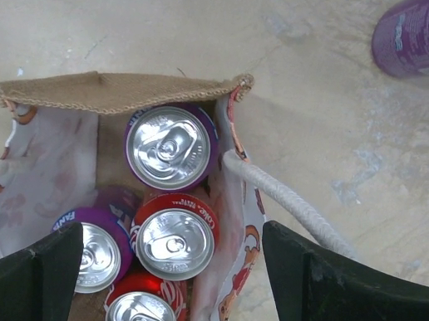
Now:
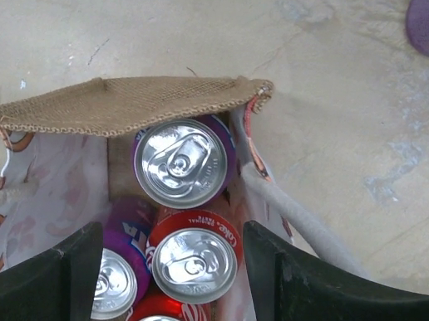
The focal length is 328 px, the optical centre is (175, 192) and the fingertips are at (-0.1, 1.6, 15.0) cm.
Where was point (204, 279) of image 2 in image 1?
[183, 257]
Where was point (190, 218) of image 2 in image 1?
[174, 200]
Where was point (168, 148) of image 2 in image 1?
[157, 134]
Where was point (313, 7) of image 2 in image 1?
[293, 23]
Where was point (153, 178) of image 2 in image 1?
[143, 160]
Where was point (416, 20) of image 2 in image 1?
[380, 42]
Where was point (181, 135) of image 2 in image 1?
[170, 123]
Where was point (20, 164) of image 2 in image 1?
[23, 138]
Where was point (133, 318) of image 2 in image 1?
[114, 294]
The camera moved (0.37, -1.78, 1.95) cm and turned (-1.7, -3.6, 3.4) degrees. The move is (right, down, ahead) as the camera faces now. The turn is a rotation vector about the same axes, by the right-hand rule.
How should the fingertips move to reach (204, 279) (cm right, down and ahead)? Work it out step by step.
Match in image 1: (183, 257)
Lens distortion: small
With the camera's turn undone = (183, 257) rotated by (1.7, 3.6, -3.4) degrees = (207, 246)
Parallax in y = 246 - 279 = -33 px
Pixels from centre = 246 - 192 = 54 px
Depth = (focal length · move down - pixels from centre · move ahead) / parallax = (328 · (-1.78) - 54 · 1.95) / (-33) = (-583.84 - 105.3) / (-33) = -689.14 / (-33) = 20.9 cm
Right of the camera = (x - centre x) · depth / focal length = (204 - 175) · 20.9 / 328 = 1.8 cm
Down from the camera = (y - centre y) · depth / focal length = (279 - 192) · 20.9 / 328 = 5.5 cm
Offset = (right, down, depth) - fingertips = (1.8, 5.5, 20.9) - (-0.1, 1.6, 15.0) = (1.9, 3.9, 5.9) cm
Is that point where the fingertips would close? no
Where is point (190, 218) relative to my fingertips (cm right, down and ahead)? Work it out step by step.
Match in image 1: (174, 200)
Lens distortion: small
With the camera's turn undone = (174, 200) rotated by (1.7, 3.6, -3.4) degrees = (195, 190)
Parallax in y = 190 - 218 = -28 px
Pixels from centre = 190 - 192 = -2 px
Depth = (focal length · move down - pixels from centre · move ahead) / parallax = (328 · (-1.78) - (-2) · 1.95) / (-28) = (-583.84 - (-3.9)) / (-28) = -579.94 / (-28) = 20.7 cm
Right of the camera = (x - centre x) · depth / focal length = (190 - 175) · 20.7 / 328 = 0.9 cm
Down from the camera = (y - centre y) · depth / focal length = (218 - 192) · 20.7 / 328 = 1.6 cm
Offset = (right, down, depth) - fingertips = (0.9, 1.6, 20.7) - (-0.1, 1.6, 15.0) = (1.0, 0.0, 5.7) cm
Is that point where the fingertips would close? no
